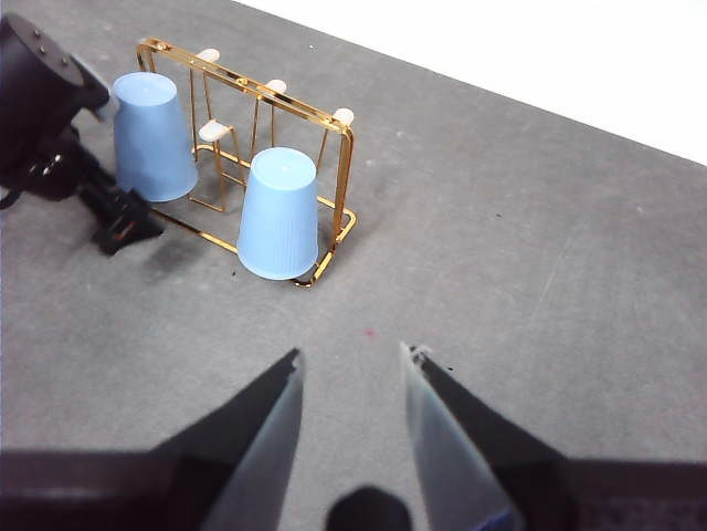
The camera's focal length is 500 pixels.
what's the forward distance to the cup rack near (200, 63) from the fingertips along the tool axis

About 379 millimetres, forward only.

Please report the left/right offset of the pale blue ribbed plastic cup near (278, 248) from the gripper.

76 millimetres to the left or so.

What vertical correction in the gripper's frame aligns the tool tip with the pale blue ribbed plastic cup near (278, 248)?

You'd move 80 millimetres down.

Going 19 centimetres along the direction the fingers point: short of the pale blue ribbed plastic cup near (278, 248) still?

Yes

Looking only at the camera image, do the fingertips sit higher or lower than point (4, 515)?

In the camera image, the fingertips appear higher than point (4, 515).

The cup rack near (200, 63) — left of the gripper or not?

Yes

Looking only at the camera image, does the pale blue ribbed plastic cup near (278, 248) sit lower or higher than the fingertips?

In the camera image, the pale blue ribbed plastic cup near (278, 248) appears higher than the fingertips.

